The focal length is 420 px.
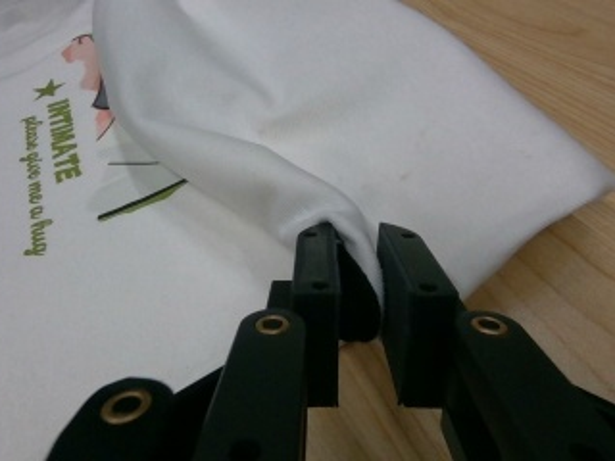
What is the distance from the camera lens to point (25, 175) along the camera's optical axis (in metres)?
0.190

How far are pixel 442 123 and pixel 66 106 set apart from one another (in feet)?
0.627

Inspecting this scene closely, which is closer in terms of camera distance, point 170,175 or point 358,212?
point 358,212

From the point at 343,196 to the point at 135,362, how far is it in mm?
81

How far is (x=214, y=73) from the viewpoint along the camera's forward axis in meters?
0.170

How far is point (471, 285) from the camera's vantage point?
0.104 meters

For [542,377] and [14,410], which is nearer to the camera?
[542,377]

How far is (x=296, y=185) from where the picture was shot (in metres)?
0.113

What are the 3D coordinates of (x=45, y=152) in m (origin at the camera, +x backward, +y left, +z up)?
(-0.198, 0.123, 0.037)

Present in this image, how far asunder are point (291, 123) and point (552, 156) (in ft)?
0.268

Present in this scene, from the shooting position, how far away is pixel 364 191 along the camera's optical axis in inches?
4.94

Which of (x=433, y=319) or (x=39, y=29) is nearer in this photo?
(x=433, y=319)

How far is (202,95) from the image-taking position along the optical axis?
0.540 ft

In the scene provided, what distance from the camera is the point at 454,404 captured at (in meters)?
0.071

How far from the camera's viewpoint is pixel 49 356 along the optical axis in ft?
0.443

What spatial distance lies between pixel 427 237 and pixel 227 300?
6.5 cm

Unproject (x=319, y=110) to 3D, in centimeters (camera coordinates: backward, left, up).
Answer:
(-14.6, -0.4, 4.2)

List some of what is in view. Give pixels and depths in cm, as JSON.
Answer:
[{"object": "shirt", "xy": [314, 116], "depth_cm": 14.5}]
